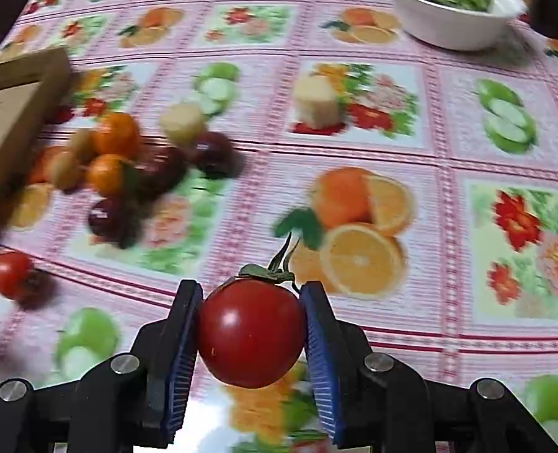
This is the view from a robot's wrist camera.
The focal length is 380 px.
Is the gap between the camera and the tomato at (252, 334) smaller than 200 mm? yes
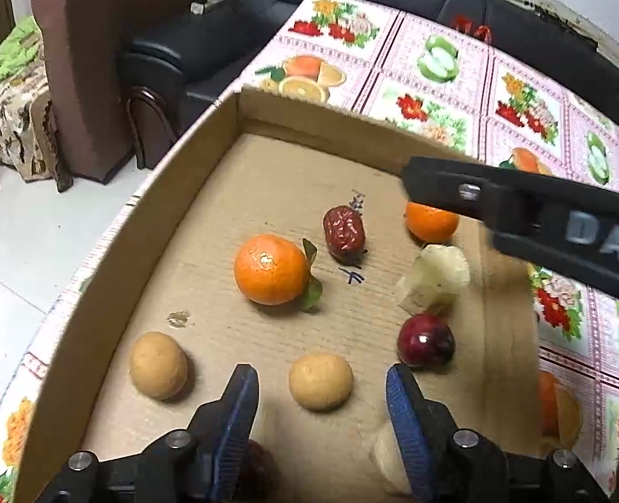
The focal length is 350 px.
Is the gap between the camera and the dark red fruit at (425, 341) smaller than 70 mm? no
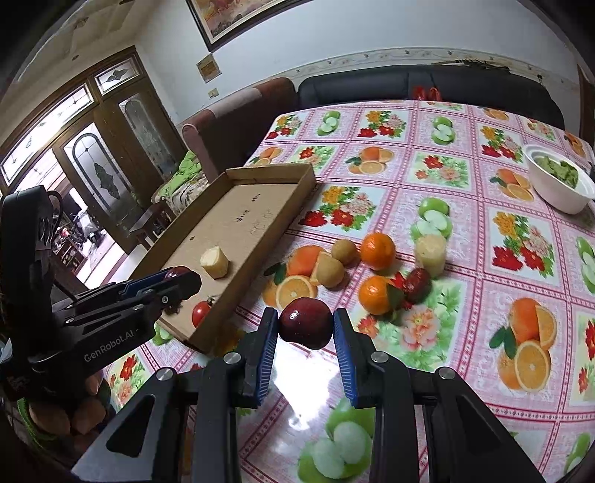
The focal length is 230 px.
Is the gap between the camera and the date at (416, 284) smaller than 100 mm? no
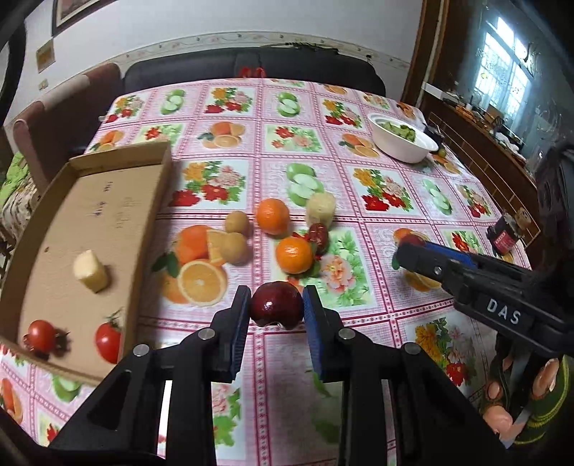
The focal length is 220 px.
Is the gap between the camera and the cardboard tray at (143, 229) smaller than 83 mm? no
